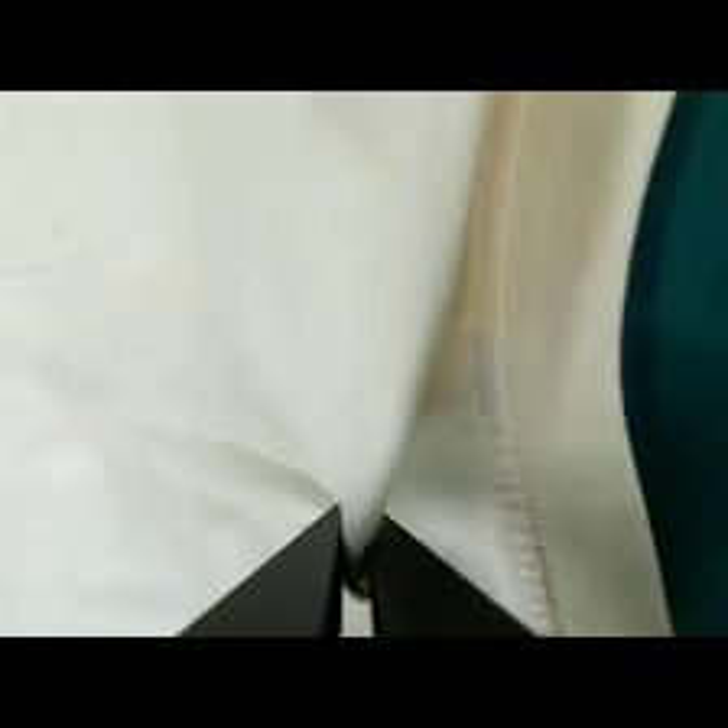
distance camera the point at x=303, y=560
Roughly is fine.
About 13 centimetres

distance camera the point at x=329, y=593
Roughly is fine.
About 13 centimetres

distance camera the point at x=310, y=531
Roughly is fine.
About 15 centimetres

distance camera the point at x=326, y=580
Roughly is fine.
About 13 centimetres

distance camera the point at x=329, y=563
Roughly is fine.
About 13 centimetres

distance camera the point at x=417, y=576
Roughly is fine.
About 12 centimetres

